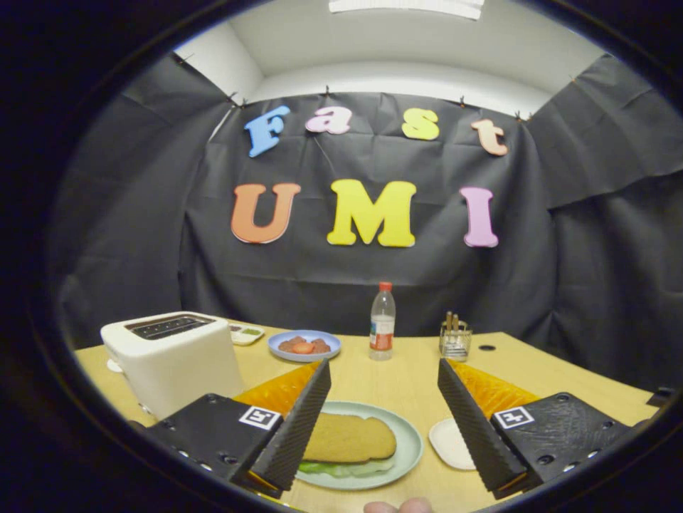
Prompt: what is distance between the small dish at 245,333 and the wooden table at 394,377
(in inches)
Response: ~19.1 in.

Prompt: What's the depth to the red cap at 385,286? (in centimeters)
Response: ~56.9 cm.

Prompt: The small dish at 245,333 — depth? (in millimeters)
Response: ~661 mm.

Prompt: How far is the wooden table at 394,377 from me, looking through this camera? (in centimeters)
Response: ~43.4 cm.

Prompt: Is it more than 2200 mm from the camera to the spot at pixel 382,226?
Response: No.

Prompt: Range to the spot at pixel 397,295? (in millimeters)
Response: ~871 mm.

